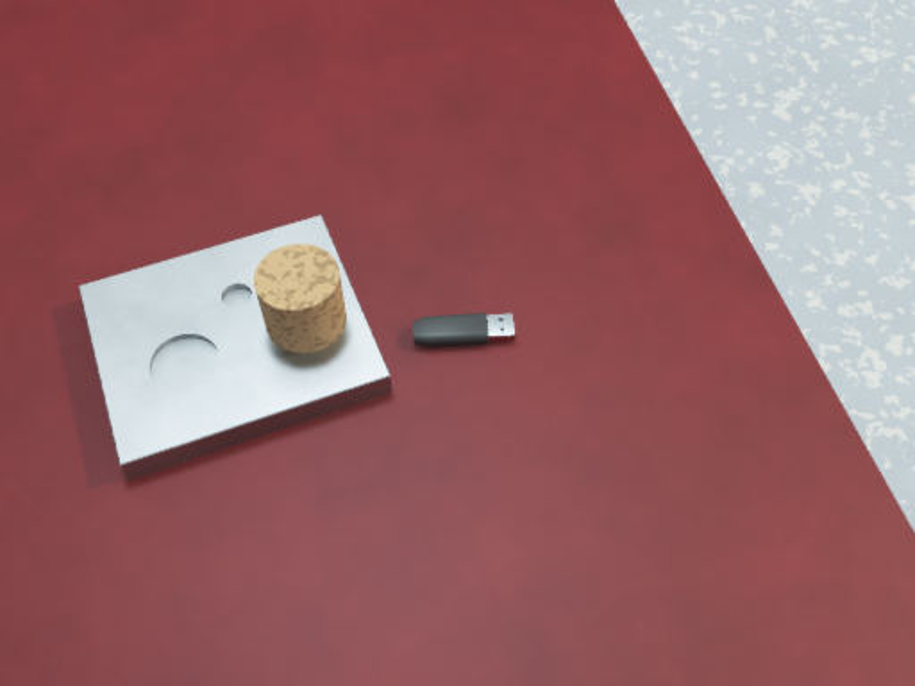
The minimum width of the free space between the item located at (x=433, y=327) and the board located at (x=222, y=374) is 0.017 m.
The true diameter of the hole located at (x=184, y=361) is 0.030 m.
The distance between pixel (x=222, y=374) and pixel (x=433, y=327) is 0.094 m.
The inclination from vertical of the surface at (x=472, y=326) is 88°.
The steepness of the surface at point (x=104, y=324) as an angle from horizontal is 0°.
